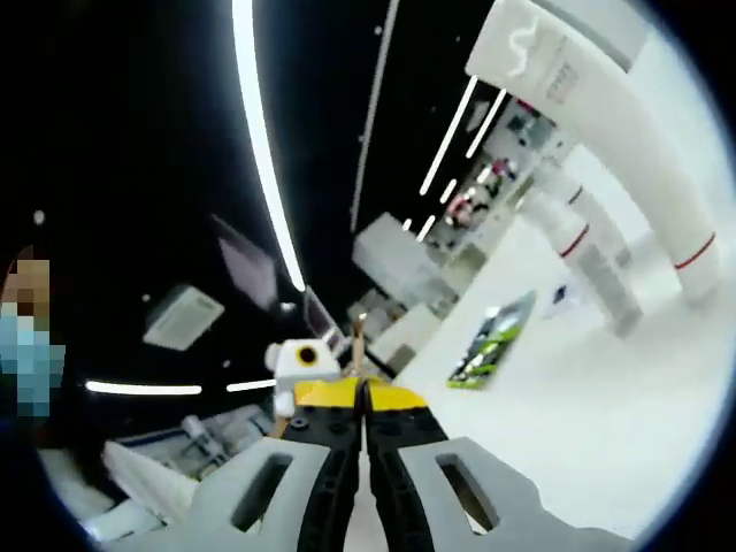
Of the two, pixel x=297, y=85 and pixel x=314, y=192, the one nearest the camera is pixel x=297, y=85.
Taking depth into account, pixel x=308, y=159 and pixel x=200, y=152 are 1.43 metres apart.
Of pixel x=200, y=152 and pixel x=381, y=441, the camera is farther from pixel x=200, y=152.
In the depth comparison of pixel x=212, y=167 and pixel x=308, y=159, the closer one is pixel x=212, y=167.
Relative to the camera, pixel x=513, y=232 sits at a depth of 0.80 metres.
